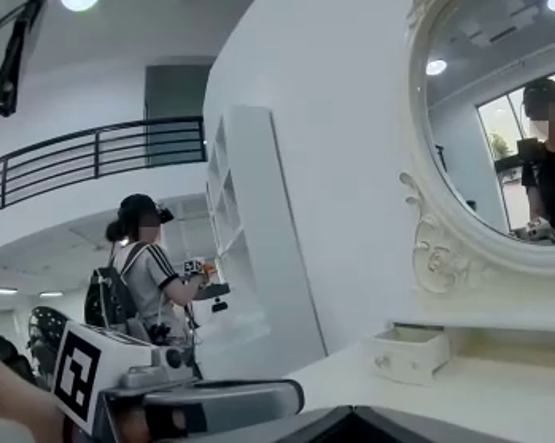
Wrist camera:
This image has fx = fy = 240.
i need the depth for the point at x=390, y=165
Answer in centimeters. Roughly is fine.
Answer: 57 centimeters
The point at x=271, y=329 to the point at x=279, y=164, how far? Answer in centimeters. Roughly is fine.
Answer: 73 centimeters
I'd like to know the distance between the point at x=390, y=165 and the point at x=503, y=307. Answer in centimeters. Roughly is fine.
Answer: 43 centimeters
